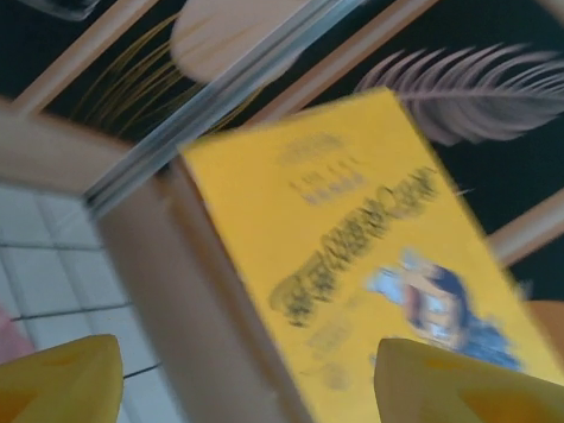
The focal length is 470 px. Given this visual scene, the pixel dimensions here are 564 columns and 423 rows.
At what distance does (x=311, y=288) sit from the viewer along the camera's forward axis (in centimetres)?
19.5

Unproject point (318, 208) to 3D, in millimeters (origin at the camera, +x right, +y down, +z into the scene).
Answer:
(16, -1, 210)

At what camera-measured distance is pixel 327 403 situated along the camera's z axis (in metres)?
0.181

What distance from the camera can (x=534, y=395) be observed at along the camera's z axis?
0.074 metres

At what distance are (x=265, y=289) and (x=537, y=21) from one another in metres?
0.638

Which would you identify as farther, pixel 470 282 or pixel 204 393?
pixel 204 393

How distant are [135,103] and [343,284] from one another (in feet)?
1.894

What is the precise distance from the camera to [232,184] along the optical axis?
19.1 cm

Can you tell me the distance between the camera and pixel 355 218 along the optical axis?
219 millimetres

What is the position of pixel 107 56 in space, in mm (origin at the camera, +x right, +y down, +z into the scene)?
(-222, -197, 572)

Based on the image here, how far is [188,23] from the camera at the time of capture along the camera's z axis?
23.82 inches

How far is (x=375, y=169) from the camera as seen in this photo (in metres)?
0.236

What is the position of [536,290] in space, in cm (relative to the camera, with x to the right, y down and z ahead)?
(31.5, 9.8, 61.6)

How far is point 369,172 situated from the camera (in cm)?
23.3

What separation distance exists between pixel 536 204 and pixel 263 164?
53.6 centimetres

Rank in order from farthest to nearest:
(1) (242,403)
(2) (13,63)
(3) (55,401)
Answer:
(1) (242,403) > (2) (13,63) > (3) (55,401)

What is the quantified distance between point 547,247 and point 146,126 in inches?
23.62

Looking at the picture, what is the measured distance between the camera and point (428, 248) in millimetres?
235

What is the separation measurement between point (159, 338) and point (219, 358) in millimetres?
97

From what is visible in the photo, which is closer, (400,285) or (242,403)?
(400,285)

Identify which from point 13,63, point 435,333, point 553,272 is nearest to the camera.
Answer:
point 435,333

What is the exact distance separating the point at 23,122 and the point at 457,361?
0.638 m

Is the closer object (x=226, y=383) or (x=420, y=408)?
(x=420, y=408)
